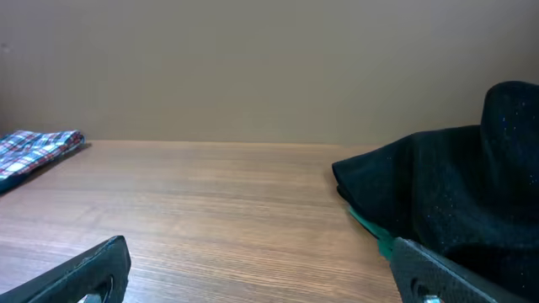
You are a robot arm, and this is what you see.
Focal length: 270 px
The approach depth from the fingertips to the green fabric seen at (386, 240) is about 18.7 cm.
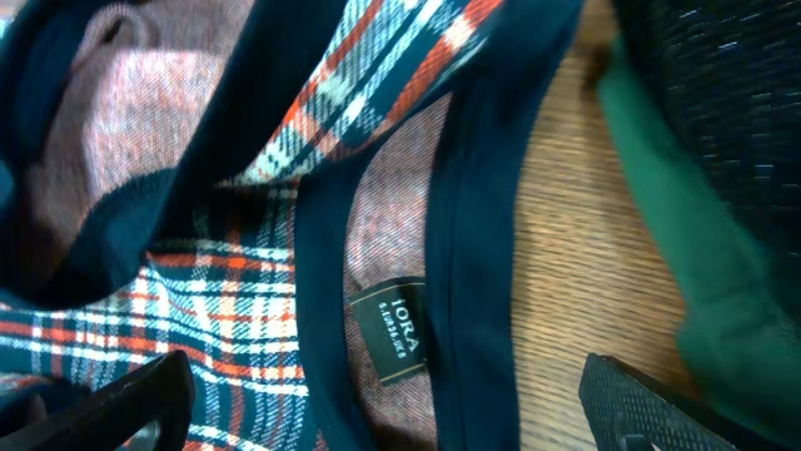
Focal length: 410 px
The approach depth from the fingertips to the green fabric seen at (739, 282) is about 1.9 cm.
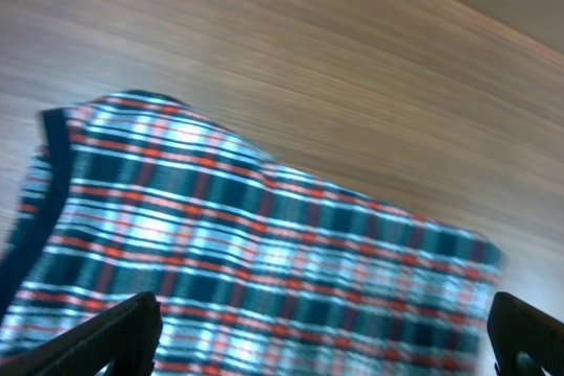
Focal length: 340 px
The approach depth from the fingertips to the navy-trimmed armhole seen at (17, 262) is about 10.5 cm.
